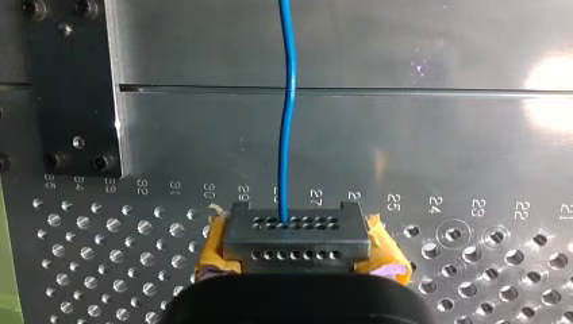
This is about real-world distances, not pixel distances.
the point at (338,170)–the point at (418,208) distance: 4.4 centimeters
the point at (72,23) depth: 21.2 centimeters
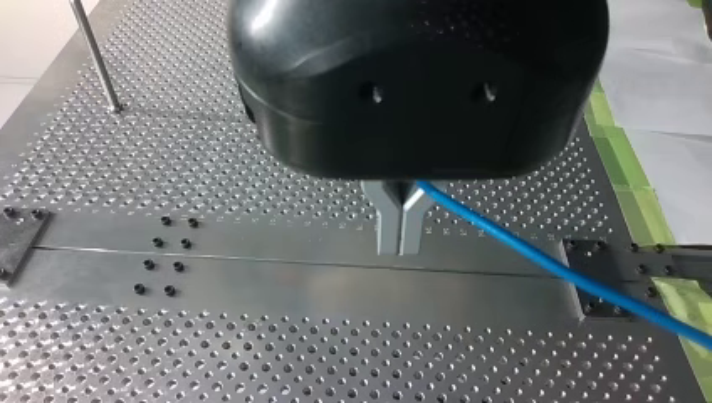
the point at (20,334)–the point at (64,151) distance: 25.7 centimeters
the point at (175,39) depth: 82.0 centimeters
